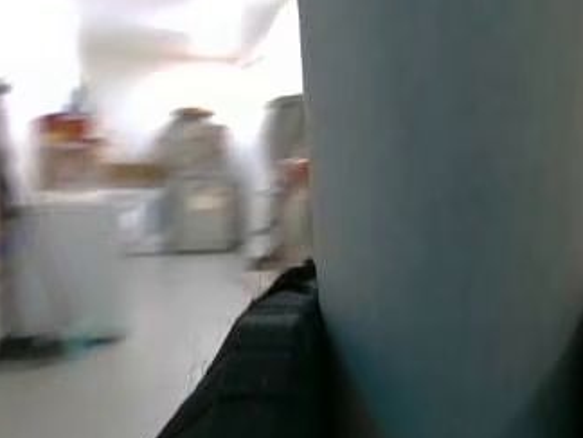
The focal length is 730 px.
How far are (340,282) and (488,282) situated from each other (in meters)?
0.02

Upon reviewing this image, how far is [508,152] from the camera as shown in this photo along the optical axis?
0.227 feet

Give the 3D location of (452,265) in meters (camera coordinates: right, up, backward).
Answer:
(0.016, -0.005, -0.072)

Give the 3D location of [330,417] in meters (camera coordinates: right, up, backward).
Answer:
(0.005, -0.023, -0.084)

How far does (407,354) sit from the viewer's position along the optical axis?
0.250ft

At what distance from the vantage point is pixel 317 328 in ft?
0.28

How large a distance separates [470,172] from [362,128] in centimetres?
1.2

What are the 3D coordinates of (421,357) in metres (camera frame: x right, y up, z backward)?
(0.014, -0.014, -0.076)

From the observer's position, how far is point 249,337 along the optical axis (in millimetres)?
78

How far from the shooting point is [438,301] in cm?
7.4

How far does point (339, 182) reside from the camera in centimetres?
7.8

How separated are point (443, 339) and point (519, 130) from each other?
23mm

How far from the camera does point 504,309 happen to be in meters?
0.07

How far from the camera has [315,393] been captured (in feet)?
0.26

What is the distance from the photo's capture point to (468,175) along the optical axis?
2.74 inches
